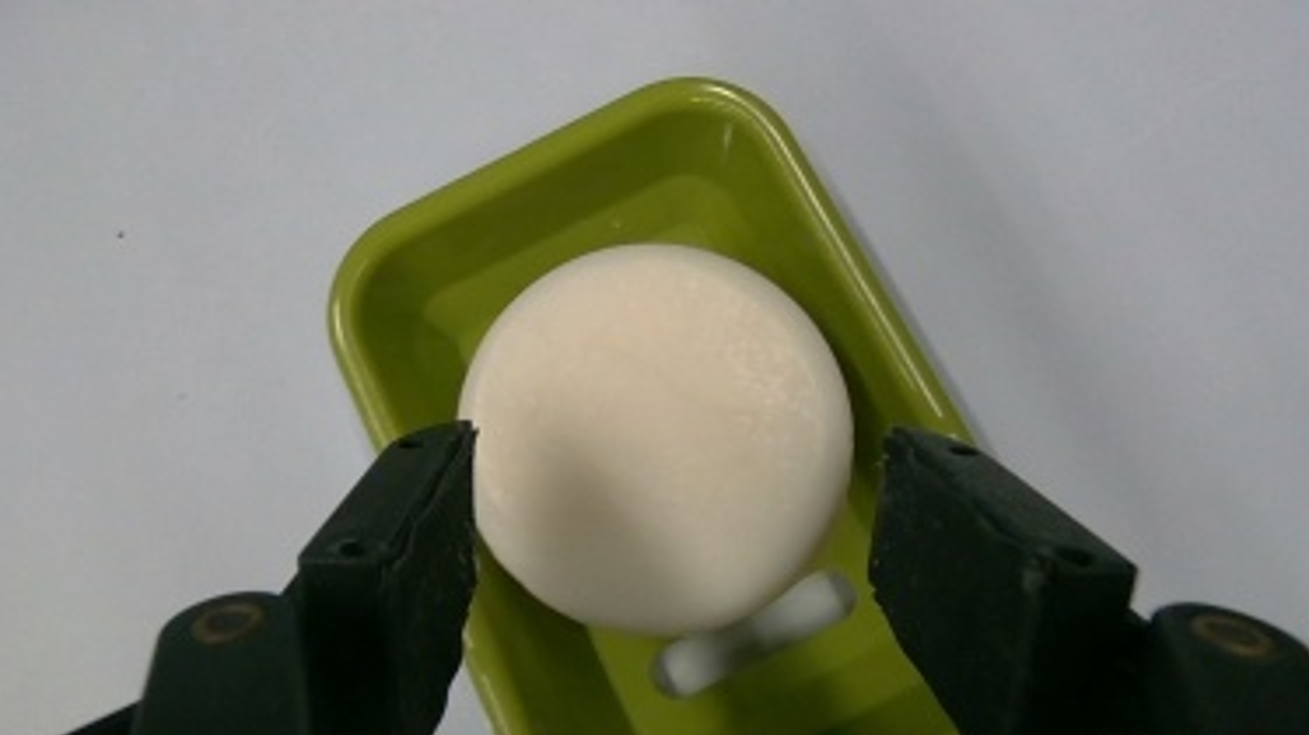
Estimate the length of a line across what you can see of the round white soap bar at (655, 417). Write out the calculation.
True span ≈ 6.1 cm
Endpoints: (629, 246), (689, 633)
Apparent span = sqrt((689 - 629)^2 + (633 - 246)^2) = 392 px
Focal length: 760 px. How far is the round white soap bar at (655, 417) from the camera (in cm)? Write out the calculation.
Distance = focal length * true span / apparent span = 760 * 6.1 / 392 = 11.8 cm
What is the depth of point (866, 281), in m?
0.13
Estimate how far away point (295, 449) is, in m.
0.17
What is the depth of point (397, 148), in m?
0.18
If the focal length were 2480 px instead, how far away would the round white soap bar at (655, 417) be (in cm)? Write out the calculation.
Distance = focal length * true span / apparent span = 2480 * 6.1 / 392 = 38.6 cm
